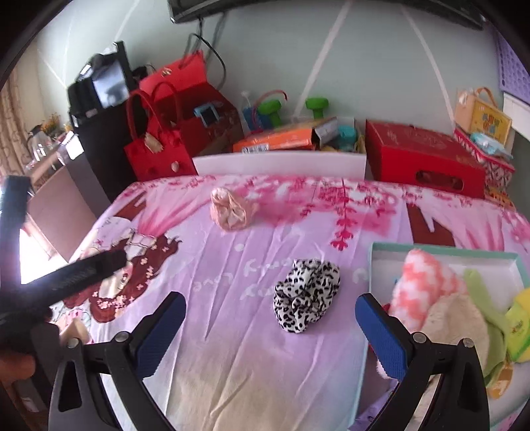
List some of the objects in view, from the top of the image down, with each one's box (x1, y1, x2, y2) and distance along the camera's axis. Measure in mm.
1. red cardboard box: [139, 51, 243, 157], 463 mm
2. red handbag: [124, 90, 197, 181], 503 mm
3. green dumbbell: [305, 97, 329, 120], 506 mm
4. green dumbbell: [257, 99, 282, 128], 540 mm
5. orange box: [233, 117, 339, 153], 370 mm
6. pink plush cloth: [210, 187, 258, 231], 297 mm
7. pink plush cloth: [389, 249, 467, 333], 111 mm
8. leopard print scrunchie: [273, 259, 340, 333], 192 mm

